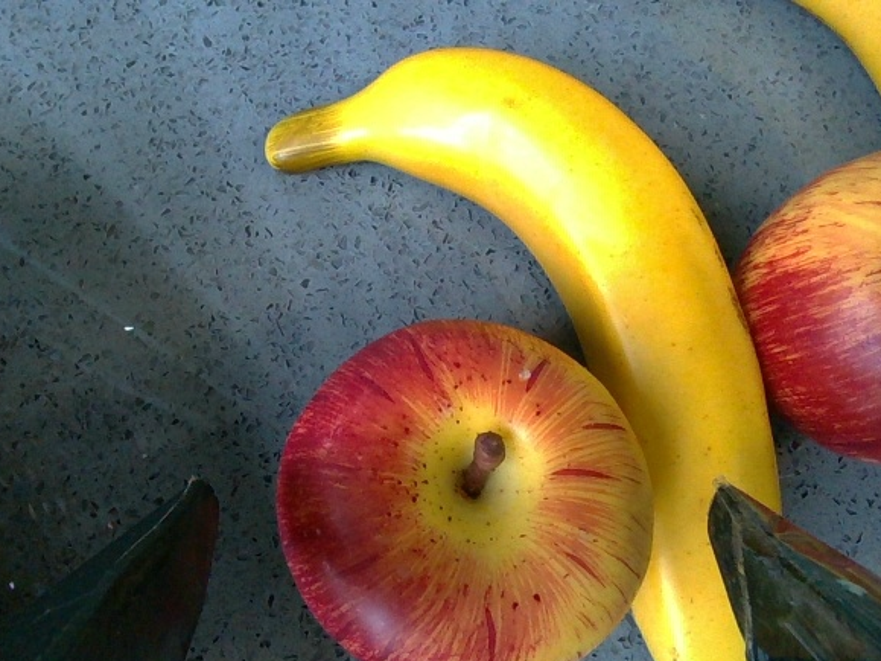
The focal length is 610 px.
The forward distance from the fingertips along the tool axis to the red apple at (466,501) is 0.6 cm.
